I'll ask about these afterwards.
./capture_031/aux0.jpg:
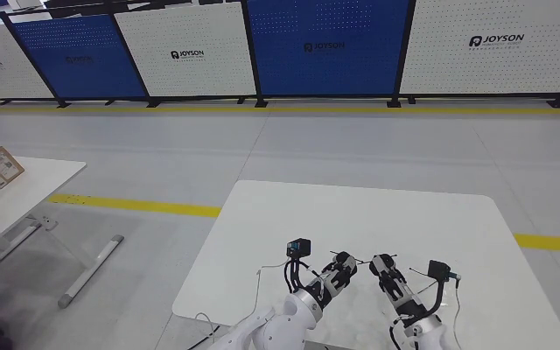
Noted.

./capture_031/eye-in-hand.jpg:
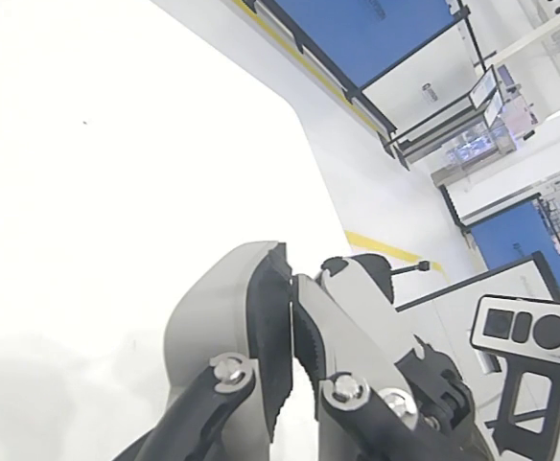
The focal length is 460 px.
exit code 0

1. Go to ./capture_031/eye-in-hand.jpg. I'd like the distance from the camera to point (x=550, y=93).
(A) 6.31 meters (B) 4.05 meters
(B) 4.05 meters
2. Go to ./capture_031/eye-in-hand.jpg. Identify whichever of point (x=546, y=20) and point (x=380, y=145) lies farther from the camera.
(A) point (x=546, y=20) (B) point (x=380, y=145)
(A) point (x=546, y=20)
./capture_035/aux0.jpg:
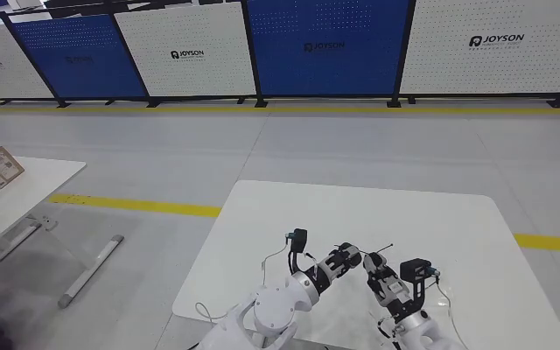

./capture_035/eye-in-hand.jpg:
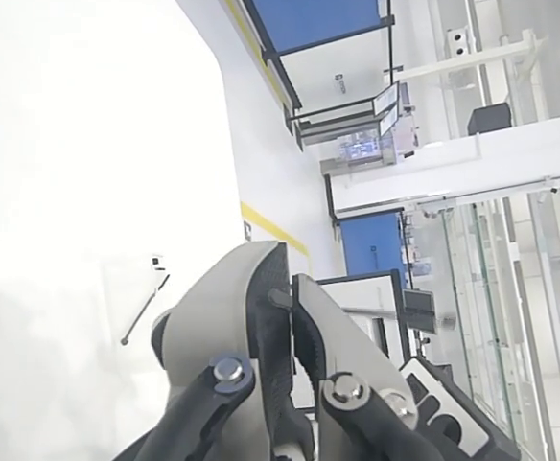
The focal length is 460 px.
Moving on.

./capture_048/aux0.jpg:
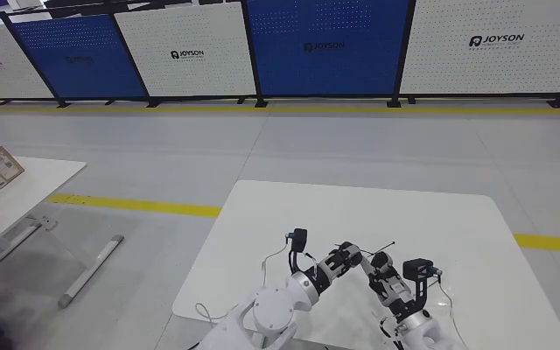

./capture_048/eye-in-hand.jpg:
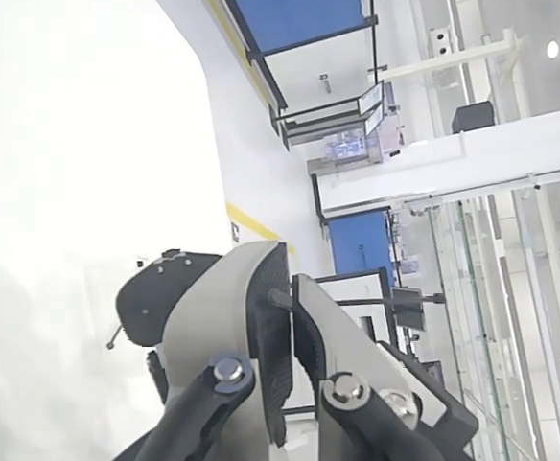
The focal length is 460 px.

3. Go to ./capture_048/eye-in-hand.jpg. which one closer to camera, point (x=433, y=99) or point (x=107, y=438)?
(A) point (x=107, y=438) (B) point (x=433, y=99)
(A) point (x=107, y=438)
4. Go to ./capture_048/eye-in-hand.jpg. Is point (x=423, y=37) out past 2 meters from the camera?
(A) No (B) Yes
(B) Yes
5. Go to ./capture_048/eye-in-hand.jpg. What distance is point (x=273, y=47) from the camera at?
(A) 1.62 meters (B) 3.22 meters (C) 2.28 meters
(B) 3.22 meters
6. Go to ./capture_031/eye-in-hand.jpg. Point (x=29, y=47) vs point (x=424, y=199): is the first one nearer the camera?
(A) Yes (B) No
(A) Yes
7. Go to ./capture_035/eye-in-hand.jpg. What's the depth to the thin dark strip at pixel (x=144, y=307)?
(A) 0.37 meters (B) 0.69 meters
(A) 0.37 meters
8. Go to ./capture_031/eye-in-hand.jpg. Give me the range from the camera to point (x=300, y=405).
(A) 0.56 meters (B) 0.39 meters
(B) 0.39 meters
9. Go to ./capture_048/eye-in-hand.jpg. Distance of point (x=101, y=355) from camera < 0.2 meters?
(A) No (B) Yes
(A) No
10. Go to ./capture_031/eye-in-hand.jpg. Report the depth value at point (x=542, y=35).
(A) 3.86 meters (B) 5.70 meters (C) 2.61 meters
(A) 3.86 meters
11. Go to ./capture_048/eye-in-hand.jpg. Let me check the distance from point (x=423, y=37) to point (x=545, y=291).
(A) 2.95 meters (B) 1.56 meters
(A) 2.95 meters
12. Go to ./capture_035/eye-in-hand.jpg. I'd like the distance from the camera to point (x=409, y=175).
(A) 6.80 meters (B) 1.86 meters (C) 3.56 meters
(C) 3.56 meters
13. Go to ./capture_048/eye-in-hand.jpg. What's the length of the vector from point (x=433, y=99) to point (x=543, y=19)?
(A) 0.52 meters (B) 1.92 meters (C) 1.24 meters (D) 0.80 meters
(C) 1.24 meters
